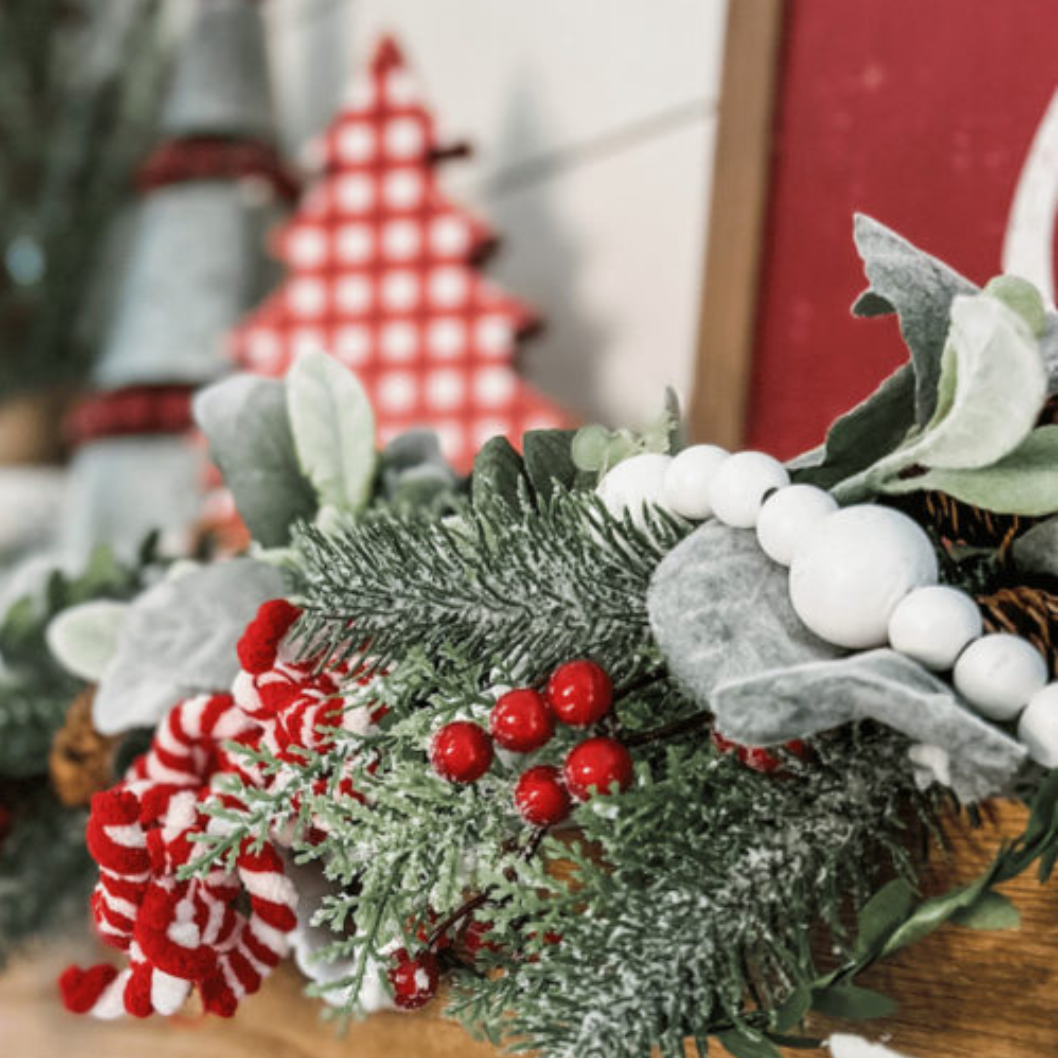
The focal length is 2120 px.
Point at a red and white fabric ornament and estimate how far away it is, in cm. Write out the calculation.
Pixel: (399, 278)
Edge pixels: (342, 109), (463, 469)
Apparent span = √((463 − 342)² + (469 − 109)²) = 380 px
Real span ≈ 17.1 cm
Depth = focal length × real span / apparent span = 2120 × 17.1 / 380 = 95.4 cm
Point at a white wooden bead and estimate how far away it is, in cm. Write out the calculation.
Pixel: (859, 573)
Edge pixels: (810, 630), (910, 518)
Apparent span = √((910 − 810)² + (630 − 518)²) = 150 px
Real span ≈ 3.6 cm
Depth = focal length × real span / apparent span = 2120 × 3.6 / 150 = 50.9 cm
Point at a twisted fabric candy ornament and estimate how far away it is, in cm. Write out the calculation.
Pixel: (170, 830)
Edge pixels: (136, 1016), (283, 603)
Apparent span = √((283 − 136)² + (1016 − 603)²) = 438 px
Real span ≈ 12.4 cm
Depth = focal length × real span / apparent span = 2120 × 12.4 / 438 = 60.0 cm
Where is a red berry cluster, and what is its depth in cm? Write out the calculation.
Pixel: (535, 732)
Edge pixels: (439, 770), (609, 711)
Apparent span = √((609 − 439)² + (770 − 711)²) = 180 px
Real span ≈ 4.6 cm
Depth = focal length × real span / apparent span = 2120 × 4.6 / 180 = 54.2 cm
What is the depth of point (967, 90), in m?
0.780
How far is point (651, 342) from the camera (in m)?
0.979
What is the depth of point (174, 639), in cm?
66.4
